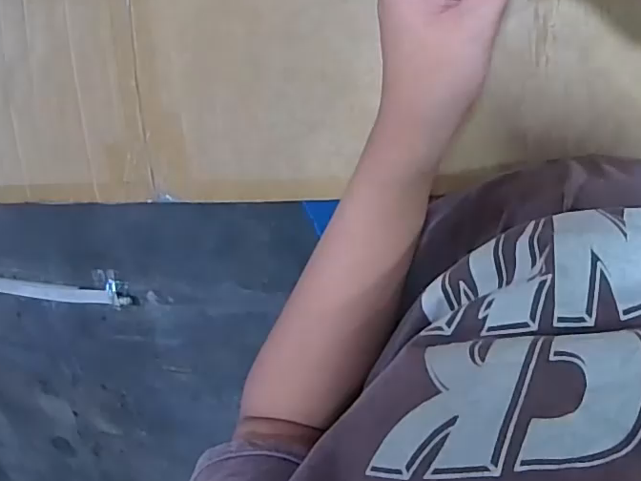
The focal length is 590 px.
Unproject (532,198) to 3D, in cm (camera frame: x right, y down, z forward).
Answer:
(13.5, -2.5, 35.7)

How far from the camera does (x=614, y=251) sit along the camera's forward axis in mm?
286

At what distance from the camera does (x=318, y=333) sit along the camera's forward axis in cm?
38.7

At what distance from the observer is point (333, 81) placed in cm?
45.6

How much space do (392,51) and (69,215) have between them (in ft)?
4.776

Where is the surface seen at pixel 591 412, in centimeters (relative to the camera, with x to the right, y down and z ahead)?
(11.1, 7.9, 22.8)

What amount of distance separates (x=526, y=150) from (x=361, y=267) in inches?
6.76

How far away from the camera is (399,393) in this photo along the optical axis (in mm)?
282

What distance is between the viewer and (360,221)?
0.357m

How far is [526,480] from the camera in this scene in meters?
0.208

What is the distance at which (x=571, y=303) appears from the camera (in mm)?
286

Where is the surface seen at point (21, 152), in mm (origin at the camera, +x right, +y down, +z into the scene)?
(-328, -77, 573)

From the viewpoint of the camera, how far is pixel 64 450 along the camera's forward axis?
203.5 centimetres

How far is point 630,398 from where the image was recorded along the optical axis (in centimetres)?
22.5
